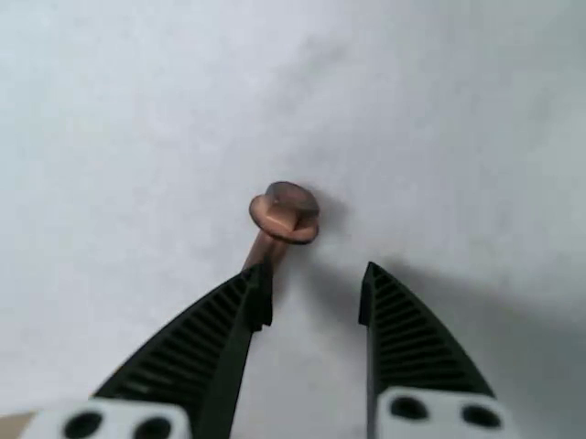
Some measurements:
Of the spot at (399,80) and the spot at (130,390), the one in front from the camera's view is the spot at (130,390).
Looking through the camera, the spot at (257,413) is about 178 mm away.
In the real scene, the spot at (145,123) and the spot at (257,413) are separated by 126 mm, point to point.
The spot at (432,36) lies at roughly 110 mm from the camera.
